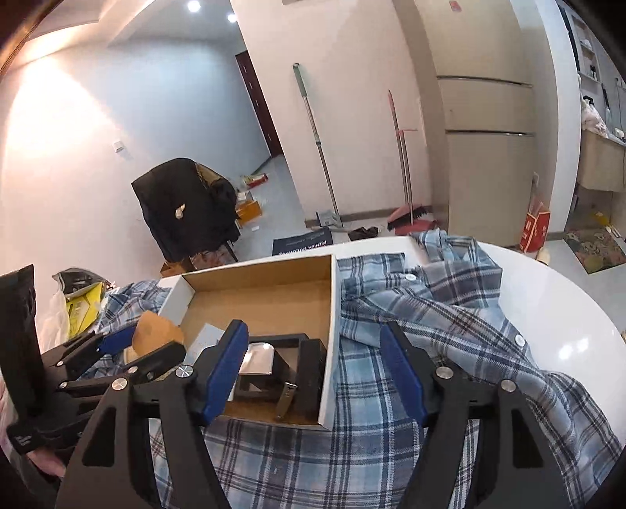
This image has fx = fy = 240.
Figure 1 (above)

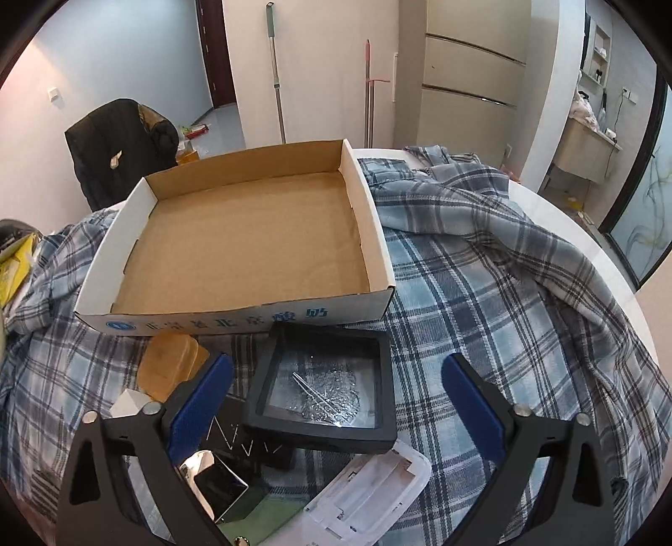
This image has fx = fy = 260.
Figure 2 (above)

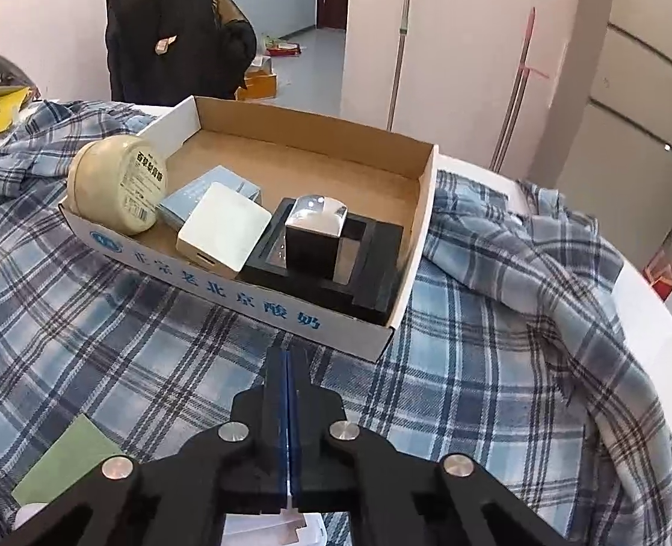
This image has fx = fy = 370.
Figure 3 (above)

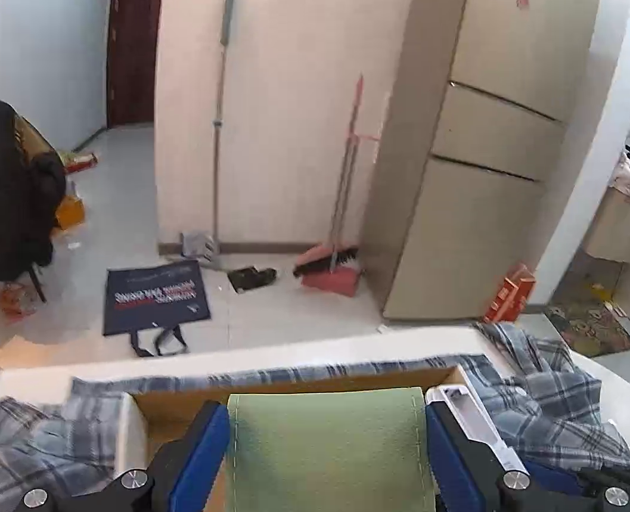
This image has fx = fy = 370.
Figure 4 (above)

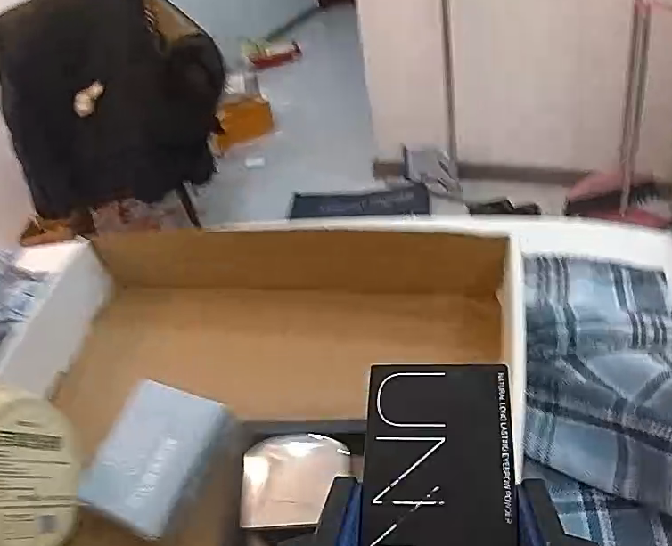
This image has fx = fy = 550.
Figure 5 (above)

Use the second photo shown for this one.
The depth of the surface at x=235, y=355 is 0.155m.
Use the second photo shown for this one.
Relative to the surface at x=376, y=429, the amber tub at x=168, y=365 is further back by 0.021m.
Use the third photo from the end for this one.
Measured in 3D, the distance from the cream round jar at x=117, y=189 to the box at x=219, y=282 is 0.092m.
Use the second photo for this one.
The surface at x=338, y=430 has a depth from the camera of 0.094m.
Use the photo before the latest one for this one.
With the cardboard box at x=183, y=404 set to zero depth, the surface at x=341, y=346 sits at 0.115m.
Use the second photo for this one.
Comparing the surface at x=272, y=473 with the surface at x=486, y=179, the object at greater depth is the surface at x=486, y=179.
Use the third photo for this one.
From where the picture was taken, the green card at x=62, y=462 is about 0.134m away.
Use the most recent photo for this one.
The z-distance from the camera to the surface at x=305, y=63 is 2.942m.
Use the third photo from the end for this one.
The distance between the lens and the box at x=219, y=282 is 0.190m.
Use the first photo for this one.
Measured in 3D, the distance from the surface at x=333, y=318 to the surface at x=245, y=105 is 4.253m.
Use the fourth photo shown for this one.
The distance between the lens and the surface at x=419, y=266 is 1.316m.
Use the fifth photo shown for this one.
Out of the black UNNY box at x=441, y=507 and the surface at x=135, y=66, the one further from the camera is the surface at x=135, y=66.
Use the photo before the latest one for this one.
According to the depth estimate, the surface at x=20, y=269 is 1.015m from the camera.
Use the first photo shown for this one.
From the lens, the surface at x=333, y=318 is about 0.206m away.
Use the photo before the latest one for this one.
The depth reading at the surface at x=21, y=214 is 0.914m.
